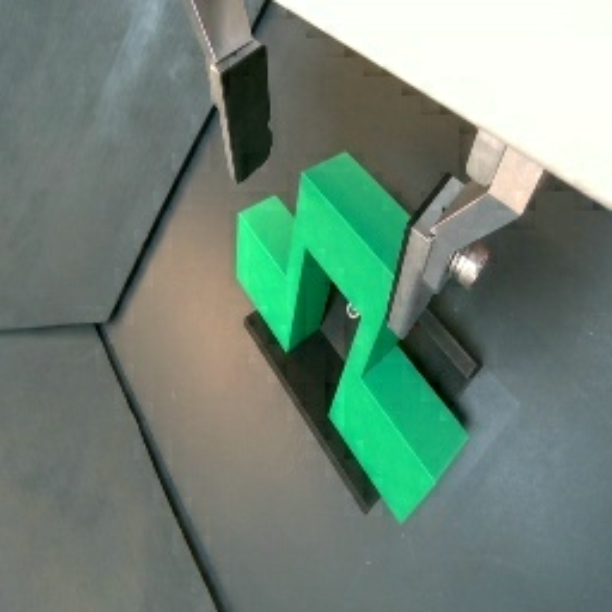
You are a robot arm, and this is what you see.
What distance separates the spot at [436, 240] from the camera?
10.3 cm
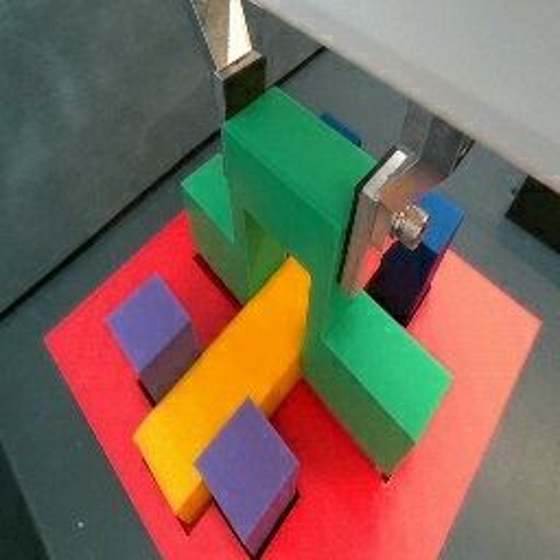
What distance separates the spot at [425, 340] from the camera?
21.6 cm
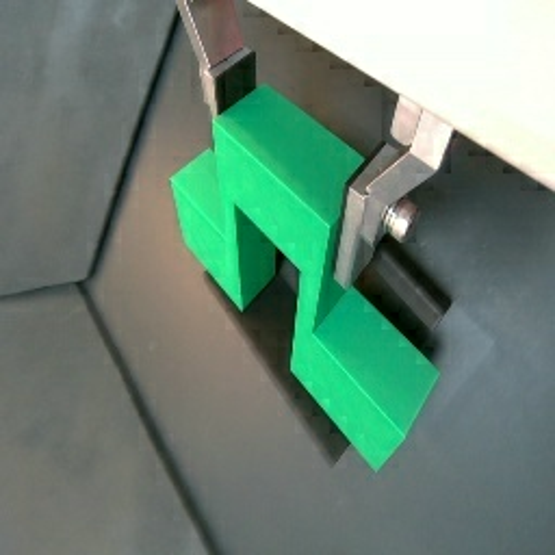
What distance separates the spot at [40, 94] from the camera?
28.9 cm
